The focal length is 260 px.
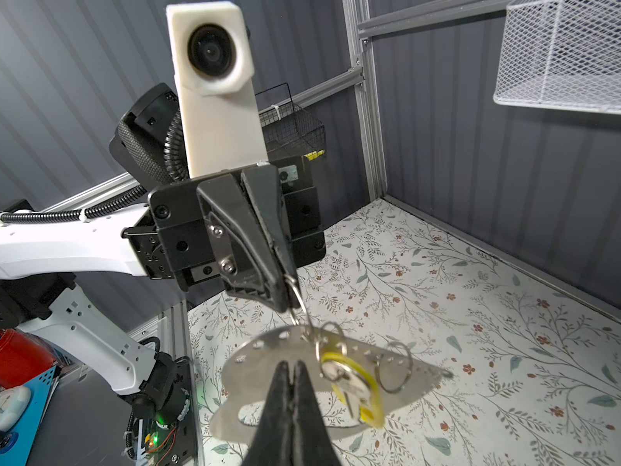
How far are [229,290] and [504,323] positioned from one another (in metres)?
0.547

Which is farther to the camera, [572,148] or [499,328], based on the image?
[499,328]

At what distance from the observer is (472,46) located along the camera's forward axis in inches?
19.51

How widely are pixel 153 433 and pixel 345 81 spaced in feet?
2.884

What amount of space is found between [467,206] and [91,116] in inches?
34.51

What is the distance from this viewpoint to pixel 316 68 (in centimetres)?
68.3

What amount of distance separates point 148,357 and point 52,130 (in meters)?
0.466

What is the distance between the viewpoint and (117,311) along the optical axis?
70.9 centimetres

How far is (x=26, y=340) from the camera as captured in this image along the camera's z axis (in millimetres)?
665

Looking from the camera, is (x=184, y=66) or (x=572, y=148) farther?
(x=572, y=148)

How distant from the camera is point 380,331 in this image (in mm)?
553

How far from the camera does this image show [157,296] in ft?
2.450

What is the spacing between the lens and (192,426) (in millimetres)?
496

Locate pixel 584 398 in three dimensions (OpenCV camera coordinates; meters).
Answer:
(0.390, 0.220, 0.404)

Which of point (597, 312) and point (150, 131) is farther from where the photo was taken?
point (597, 312)

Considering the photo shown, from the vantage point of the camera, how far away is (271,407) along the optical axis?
0.235 ft

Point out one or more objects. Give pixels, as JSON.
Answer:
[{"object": "yellow key", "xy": [366, 387]}, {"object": "small wire ring", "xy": [298, 301]}]

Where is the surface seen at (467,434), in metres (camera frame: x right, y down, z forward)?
(0.228, 0.275, 0.403)
